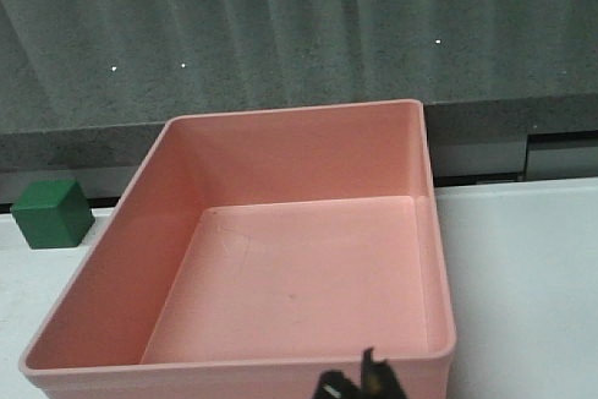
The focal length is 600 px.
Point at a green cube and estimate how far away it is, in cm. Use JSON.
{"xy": [53, 214], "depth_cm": 57.5}
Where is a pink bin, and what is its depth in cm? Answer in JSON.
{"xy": [268, 249], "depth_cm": 55.9}
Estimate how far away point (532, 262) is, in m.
0.516
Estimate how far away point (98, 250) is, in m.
0.417
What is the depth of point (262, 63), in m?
0.697
